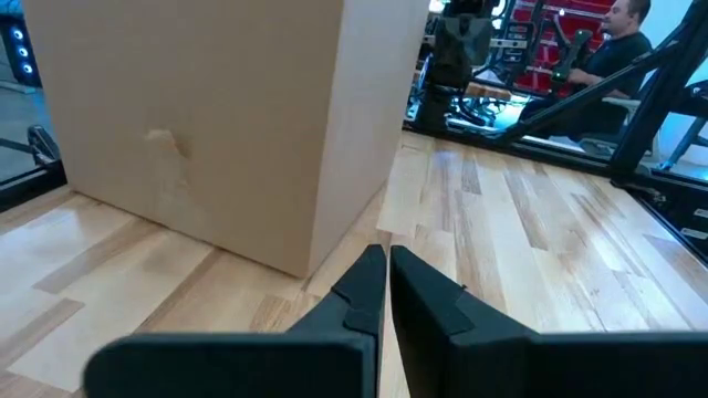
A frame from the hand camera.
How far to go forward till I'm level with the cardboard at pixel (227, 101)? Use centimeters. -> 15.1
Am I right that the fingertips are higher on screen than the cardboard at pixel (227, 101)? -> No.
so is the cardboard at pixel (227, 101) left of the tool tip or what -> Yes.
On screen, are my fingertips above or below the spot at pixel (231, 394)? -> Above.
